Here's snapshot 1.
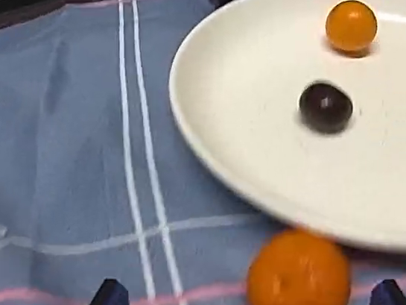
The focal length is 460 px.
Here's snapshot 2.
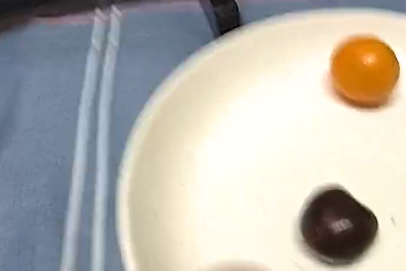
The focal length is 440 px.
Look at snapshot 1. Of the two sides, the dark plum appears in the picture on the right.
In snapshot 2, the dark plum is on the right.
